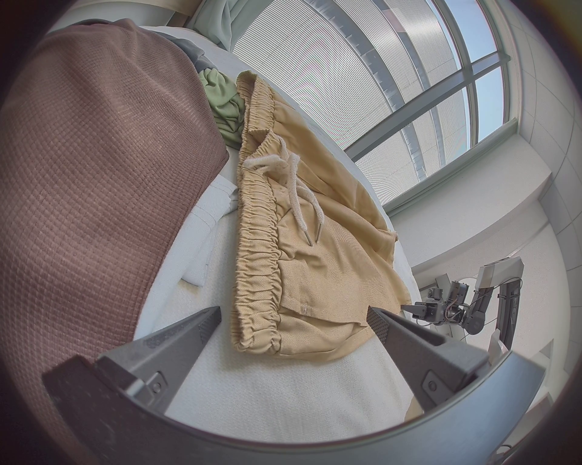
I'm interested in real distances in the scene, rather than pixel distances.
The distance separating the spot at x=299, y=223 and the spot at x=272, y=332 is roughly 9.2 centimeters.
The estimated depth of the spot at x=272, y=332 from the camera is 8.0 centimeters.
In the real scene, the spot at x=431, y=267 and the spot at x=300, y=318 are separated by 274.8 centimeters, point to point.
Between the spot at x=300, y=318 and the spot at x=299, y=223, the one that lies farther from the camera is the spot at x=299, y=223.
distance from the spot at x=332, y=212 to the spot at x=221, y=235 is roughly 15.9 centimeters
